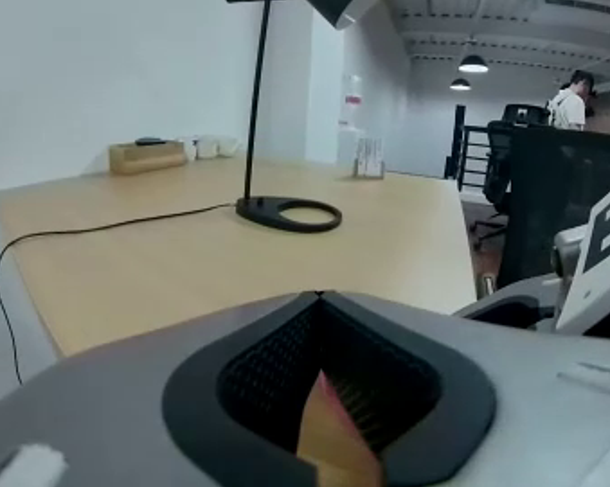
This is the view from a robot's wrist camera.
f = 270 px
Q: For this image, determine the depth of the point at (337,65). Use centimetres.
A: 145.7 centimetres
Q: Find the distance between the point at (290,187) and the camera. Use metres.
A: 0.730 metres
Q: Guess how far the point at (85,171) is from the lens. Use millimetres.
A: 703 millimetres
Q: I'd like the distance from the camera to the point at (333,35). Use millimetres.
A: 1310 millimetres
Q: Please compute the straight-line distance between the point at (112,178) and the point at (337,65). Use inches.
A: 57.1 inches
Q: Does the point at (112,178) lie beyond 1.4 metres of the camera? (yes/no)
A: no
